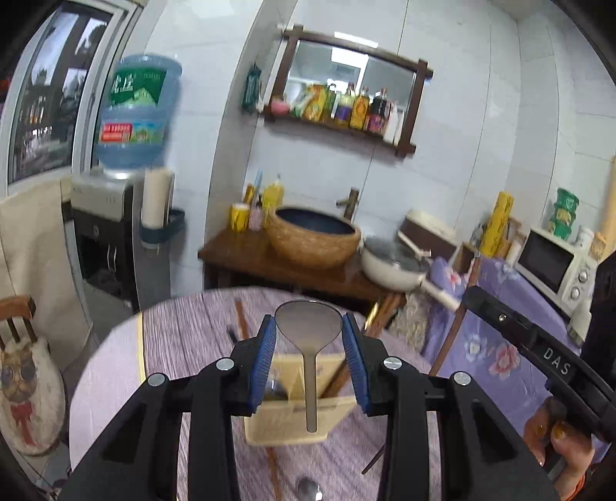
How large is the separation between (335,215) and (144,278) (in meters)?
0.858

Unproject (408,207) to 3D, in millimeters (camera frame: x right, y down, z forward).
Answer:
(531, -274, 1154)

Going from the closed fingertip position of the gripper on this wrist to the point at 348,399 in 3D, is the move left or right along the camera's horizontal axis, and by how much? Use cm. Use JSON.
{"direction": "right", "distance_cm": 4.7}

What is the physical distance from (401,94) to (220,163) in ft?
3.080

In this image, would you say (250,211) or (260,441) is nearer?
(260,441)

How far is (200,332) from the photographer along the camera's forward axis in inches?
17.95

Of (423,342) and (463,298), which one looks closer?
(463,298)

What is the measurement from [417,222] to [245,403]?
41.84 inches

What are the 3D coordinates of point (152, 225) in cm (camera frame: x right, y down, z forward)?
(-47.3, -10.1, 59.6)

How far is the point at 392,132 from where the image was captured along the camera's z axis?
36.75 inches

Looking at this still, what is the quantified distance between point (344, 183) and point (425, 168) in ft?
1.467

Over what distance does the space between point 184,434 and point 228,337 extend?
243 millimetres

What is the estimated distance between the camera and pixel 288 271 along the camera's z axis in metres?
0.815

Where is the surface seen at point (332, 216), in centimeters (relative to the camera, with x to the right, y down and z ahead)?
(11.0, -19.6, 107.9)

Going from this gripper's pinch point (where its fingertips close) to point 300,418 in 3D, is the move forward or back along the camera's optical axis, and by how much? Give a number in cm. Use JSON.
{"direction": "forward", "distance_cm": 11.1}

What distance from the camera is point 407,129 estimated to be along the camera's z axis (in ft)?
3.143

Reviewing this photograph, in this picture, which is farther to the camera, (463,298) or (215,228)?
(215,228)

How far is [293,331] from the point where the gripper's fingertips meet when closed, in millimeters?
10

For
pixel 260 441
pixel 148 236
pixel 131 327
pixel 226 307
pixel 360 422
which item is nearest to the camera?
pixel 260 441

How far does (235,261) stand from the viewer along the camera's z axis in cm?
80.0

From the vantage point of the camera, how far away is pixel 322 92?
2.869 feet

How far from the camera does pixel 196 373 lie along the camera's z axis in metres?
0.363

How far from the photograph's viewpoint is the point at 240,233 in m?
1.023

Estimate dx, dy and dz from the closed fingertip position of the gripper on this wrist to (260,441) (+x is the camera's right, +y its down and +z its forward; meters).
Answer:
(-0.073, 0.243, 0.145)

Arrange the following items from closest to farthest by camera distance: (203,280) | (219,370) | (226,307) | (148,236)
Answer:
(219,370) < (226,307) < (148,236) < (203,280)

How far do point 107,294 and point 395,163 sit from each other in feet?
4.602

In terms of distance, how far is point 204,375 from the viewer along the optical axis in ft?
0.236
